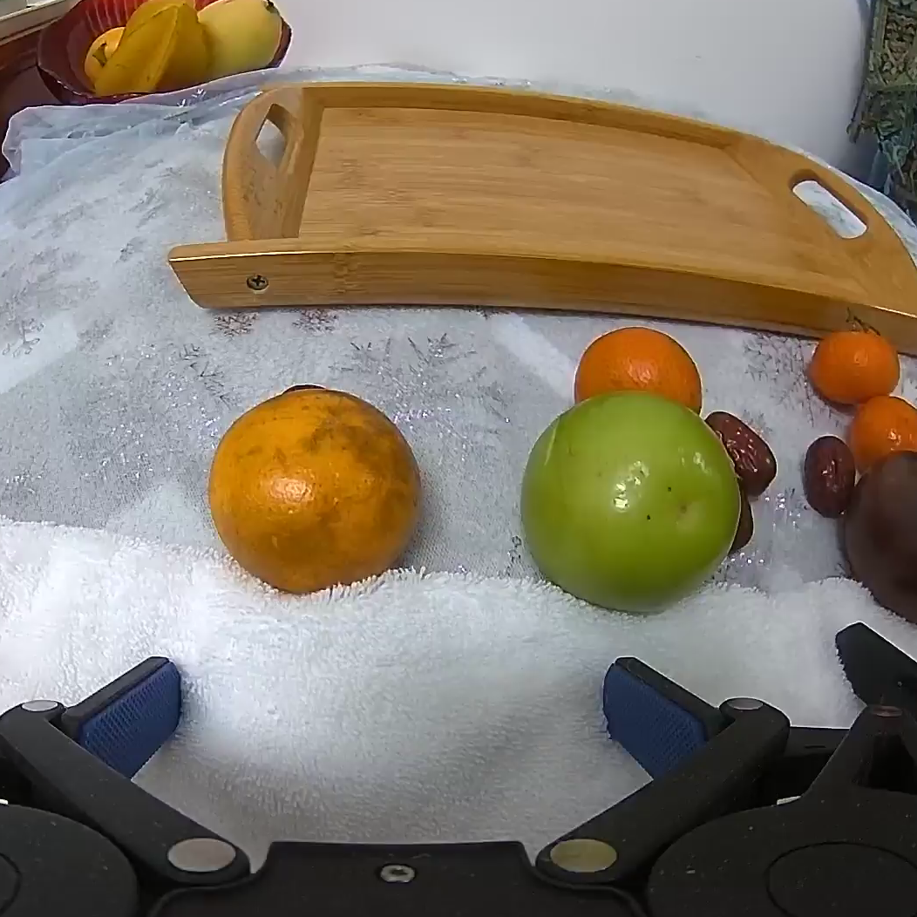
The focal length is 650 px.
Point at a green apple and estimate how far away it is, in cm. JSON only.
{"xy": [631, 501], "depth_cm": 14.3}
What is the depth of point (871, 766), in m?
0.070
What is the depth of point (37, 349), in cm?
23.1
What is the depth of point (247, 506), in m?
0.146
